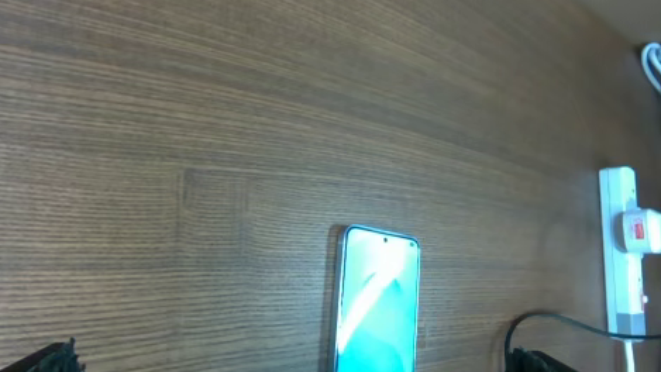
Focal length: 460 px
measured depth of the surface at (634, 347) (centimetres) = 58.4
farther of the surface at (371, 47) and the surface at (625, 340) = surface at (625, 340)
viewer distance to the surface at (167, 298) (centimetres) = 21.0
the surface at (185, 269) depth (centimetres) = 21.8
